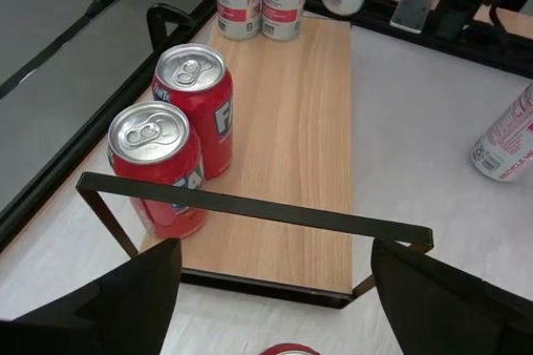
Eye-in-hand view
Q1. gripper has to go right for the pale can at (531, 130)?
A1. yes

Q2. gripper has to go right for the white can at (277, 21)?
A2. yes

Q3. gripper has to go right for the red can at (191, 79)?
A3. no

Q4. Give the along-axis distance from the fingertip plane to the red can at (191, 79). Reply in plain English.
A4. Along the tool axis, the red can at (191, 79) sits beyond the tool tip by 0.170m.

Q5. What depth would a depth sensor at the camera report for the pale can at (531, 130)? Reply in plain English.
A5. The depth of the pale can at (531, 130) is 0.346m.

Q6. Find the gripper-frame vertical offset from the pointing axis to the white can at (277, 21). Reply in plain English.
A6. The up/down offset of the white can at (277, 21) from the tool axis, in the end effector's frame, is 0.115m up.

Q7. Along the approach direction, how far must the gripper still advance to reach the white can at (277, 21)? Reply in plain English.
A7. The forward distance from the fingertips along the gripper's pointing direction to the white can at (277, 21) is 0.397m.

